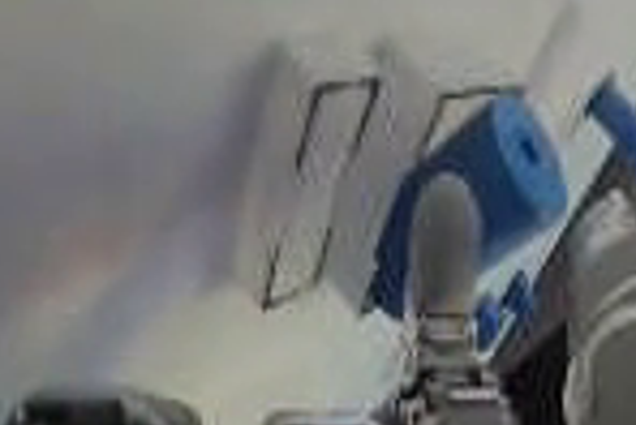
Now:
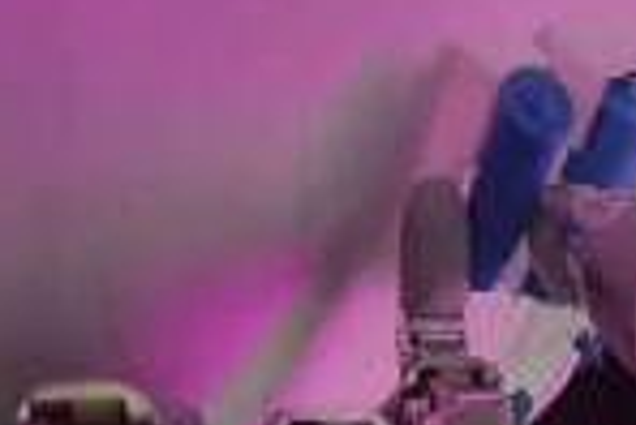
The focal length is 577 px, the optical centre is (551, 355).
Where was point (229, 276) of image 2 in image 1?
[52, 266]
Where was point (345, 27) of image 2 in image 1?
[165, 25]
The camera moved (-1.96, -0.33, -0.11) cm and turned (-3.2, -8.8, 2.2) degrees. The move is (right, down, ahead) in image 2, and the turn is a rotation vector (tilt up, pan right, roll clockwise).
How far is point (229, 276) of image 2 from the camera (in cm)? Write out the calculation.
Match in image 1: (52, 266)
Lens distortion: too large to triangulate
Depth by eye ~ 9.4 cm
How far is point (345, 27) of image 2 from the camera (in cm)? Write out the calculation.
Match in image 1: (165, 25)
Lens distortion: too large to triangulate
Depth by eye ~ 8.4 cm
